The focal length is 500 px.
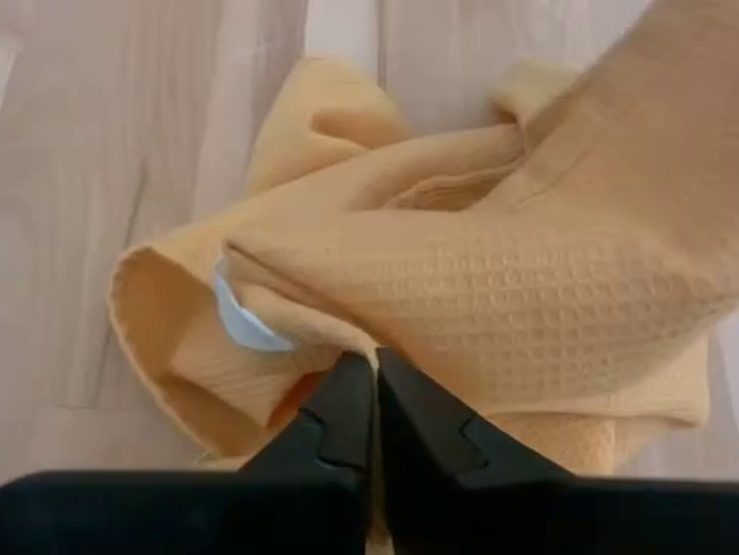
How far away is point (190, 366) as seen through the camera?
0.566 ft

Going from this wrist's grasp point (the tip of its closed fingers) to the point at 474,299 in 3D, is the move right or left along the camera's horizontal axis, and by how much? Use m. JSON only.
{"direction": "right", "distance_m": 0.023}

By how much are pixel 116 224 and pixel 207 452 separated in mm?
109

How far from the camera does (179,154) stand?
9.28 inches

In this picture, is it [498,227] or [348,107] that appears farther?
[348,107]

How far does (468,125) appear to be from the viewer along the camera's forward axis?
287 millimetres

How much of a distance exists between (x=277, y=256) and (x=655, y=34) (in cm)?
10.8

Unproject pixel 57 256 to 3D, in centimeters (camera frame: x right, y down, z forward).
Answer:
(-13.5, -0.9, 20.5)

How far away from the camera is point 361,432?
6.8 centimetres

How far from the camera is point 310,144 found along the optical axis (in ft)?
0.71

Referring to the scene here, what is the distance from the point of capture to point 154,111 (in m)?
0.24

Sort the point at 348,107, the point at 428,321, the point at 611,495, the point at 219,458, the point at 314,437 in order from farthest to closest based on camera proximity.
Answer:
the point at 348,107
the point at 219,458
the point at 428,321
the point at 314,437
the point at 611,495

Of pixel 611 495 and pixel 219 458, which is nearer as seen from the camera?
pixel 611 495

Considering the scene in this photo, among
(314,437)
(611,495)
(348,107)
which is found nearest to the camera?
(611,495)

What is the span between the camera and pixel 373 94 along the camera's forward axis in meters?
0.24

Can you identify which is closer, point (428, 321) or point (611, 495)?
point (611, 495)

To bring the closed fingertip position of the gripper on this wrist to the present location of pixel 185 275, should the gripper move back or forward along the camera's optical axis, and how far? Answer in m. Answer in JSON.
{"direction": "forward", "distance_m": 0.070}

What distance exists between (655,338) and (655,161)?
4.3 cm

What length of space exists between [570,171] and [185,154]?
0.579ft

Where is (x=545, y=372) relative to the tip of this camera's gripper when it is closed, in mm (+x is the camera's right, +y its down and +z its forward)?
(40, 3, 12)

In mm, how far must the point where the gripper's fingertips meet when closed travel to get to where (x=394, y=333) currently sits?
11

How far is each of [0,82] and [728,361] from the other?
39.5 centimetres

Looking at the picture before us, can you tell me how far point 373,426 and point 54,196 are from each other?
206 millimetres

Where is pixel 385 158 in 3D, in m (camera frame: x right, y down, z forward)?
(0.006, -0.048, 0.204)

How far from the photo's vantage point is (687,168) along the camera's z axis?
0.12m

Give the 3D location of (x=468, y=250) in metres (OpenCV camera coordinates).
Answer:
(0.023, -0.006, 0.121)

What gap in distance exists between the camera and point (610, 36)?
1.116ft
